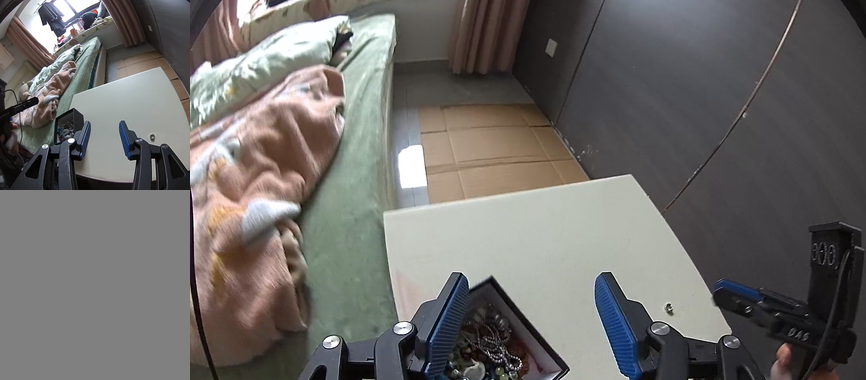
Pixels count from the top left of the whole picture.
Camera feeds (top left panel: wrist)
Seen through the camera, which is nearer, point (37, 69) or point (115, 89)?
point (115, 89)

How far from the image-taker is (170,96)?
0.637ft

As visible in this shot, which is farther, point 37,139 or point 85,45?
point 85,45

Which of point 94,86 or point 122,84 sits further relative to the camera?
point 94,86

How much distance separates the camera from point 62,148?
0.065 metres

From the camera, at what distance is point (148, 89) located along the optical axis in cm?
25.5

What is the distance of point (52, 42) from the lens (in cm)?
198.1

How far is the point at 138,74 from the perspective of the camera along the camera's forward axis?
320 mm

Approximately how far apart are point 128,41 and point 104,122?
1.553 m

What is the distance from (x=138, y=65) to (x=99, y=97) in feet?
3.064

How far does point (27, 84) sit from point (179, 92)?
2170 mm

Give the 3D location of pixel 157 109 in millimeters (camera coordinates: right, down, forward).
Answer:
(169, 38, 202)

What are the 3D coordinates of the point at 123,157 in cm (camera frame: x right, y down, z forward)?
(6.7, 15.5, 17.7)

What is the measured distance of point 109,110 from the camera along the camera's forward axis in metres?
0.295

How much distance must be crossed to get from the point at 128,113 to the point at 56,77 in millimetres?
565

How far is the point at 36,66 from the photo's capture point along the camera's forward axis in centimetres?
201.0

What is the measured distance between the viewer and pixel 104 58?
1.334 meters
